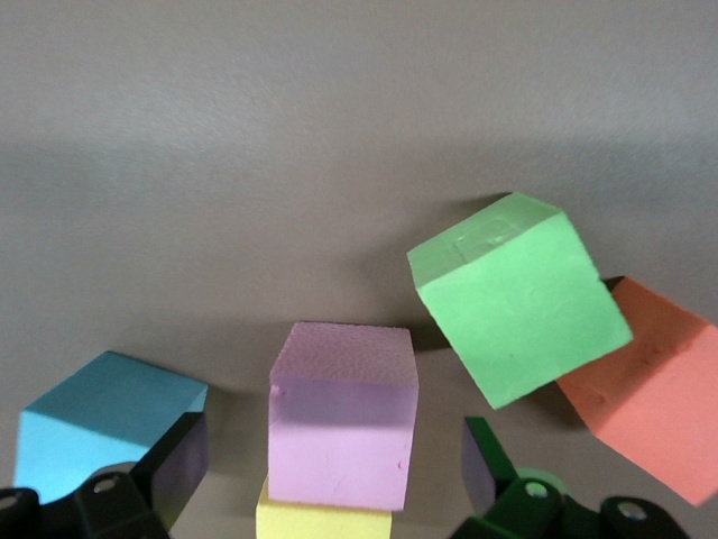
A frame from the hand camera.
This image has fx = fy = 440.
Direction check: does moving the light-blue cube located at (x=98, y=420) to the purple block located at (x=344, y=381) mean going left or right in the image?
right
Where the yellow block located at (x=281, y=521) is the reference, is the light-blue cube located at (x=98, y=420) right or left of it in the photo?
left
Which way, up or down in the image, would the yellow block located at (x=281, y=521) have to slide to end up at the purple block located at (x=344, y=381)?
up
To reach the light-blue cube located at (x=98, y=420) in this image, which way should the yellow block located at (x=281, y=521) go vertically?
up
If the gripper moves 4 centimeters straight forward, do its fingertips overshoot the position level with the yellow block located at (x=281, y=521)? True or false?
True.
